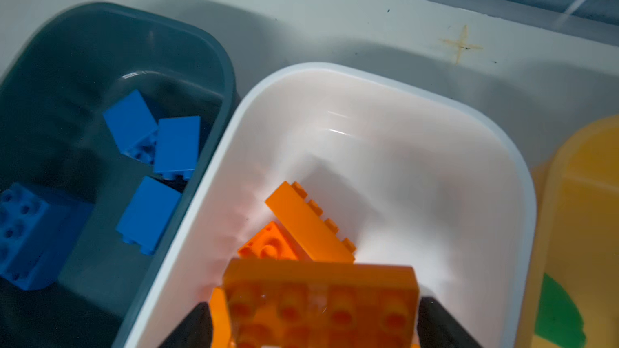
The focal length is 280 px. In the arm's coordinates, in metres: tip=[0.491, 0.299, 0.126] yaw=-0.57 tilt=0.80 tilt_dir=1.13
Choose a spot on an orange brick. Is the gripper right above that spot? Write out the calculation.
Orange brick: at (321, 307)
Spot straight below the gripper: (308, 312)
Error right in the image ≈ 0.005 m
Error up in the image ≈ 0.004 m
Image right, in the arm's axes = (cos(yaw), sin(yaw)) = (cos(-0.57), sin(-0.57)) = (0.842, -0.540)
Image up, in the arm's axes = (-sin(yaw), cos(yaw)) = (0.540, 0.842)
Move = error right * image right + error up * image up = 0.005 * (0.842, -0.540) + 0.004 * (0.540, 0.842) = (0.006, 0.001) m
Goal = tip + move = (0.491, 0.299) + (0.006, 0.001) = (0.497, 0.300) m
Distance to move = sqrt(0.006^2 + 0.001^2) = 0.006 m
Lined up (within 0.02 m)? 0.006 < 0.02, so yes
